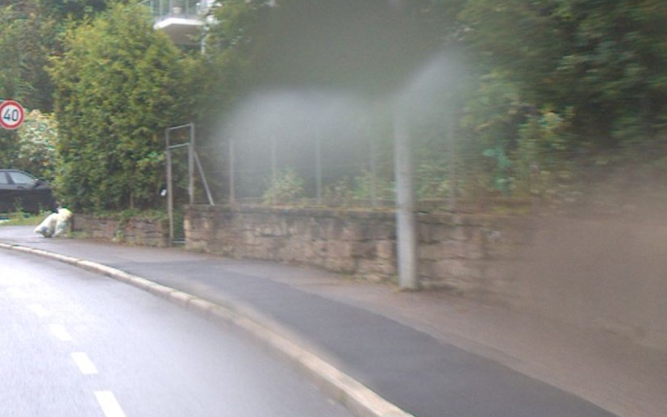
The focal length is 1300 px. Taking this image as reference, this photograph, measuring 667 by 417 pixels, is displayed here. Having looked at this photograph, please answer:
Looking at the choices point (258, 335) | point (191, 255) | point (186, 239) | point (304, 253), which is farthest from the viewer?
point (186, 239)

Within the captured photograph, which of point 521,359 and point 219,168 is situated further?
point 219,168

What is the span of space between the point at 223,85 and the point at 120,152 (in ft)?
8.48

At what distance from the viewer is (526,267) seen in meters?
12.0

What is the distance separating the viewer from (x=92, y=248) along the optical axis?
23.6 m

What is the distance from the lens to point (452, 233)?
539 inches

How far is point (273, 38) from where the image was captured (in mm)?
30727

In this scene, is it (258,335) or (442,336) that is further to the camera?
(258,335)

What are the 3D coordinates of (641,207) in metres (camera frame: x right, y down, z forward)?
(2.36, -0.01, 10.29)

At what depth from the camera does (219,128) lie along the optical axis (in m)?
25.0

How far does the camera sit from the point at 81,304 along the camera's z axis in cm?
1467

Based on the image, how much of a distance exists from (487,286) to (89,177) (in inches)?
648

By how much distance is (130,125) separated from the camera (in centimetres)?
2532

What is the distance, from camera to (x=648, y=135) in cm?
985

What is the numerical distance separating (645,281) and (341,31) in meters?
18.2

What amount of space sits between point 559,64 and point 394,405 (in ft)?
11.8

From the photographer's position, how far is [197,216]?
2261cm

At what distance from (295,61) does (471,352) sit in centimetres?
1622

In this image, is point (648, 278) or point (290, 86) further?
point (290, 86)

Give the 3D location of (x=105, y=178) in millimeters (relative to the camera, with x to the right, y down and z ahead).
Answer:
(-4814, -587, 27151)

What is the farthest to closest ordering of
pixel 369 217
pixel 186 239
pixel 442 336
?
pixel 186 239
pixel 369 217
pixel 442 336

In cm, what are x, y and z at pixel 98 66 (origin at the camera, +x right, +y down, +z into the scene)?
(-493, -284, 2700)

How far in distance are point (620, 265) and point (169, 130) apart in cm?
1505
